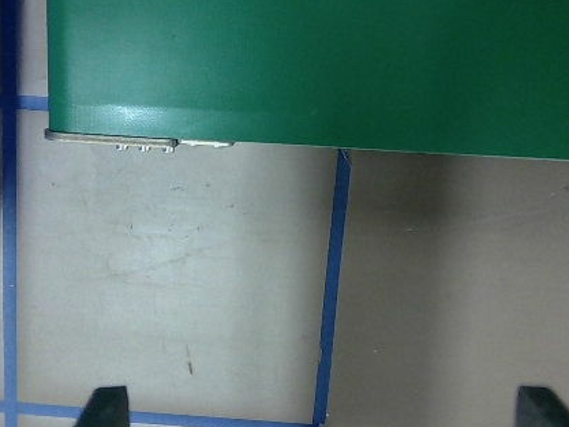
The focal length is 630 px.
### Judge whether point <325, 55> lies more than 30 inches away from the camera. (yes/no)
no

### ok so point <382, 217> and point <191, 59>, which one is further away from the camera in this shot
point <382, 217>

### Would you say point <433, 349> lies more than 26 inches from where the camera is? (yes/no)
no

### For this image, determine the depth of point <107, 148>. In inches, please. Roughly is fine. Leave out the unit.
18

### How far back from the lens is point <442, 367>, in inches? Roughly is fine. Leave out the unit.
19

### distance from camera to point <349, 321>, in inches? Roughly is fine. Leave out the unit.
19

